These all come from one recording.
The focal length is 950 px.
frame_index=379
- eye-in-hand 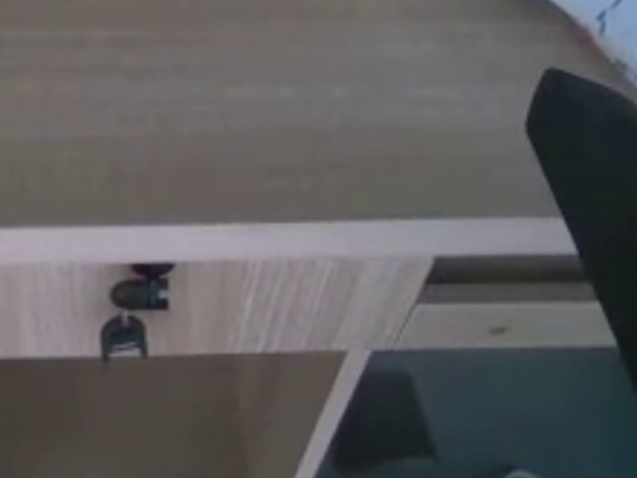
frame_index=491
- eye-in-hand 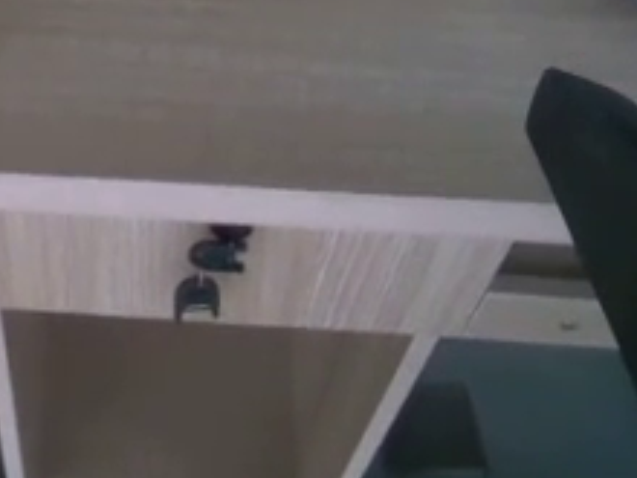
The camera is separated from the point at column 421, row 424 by 1194 millimeters.
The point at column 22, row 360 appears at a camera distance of 684 millimeters.
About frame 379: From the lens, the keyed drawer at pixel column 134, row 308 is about 474 millimeters away.
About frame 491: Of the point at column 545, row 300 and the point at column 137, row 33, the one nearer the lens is the point at column 137, row 33.
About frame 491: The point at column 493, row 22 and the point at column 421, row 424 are 721 millimeters apart.
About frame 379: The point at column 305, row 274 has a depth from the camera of 505 millimeters.
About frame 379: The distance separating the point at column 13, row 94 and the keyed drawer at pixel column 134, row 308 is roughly 126 millimeters.
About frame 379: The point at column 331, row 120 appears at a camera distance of 491 millimeters.
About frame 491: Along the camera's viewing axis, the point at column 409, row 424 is 1191 millimeters out.
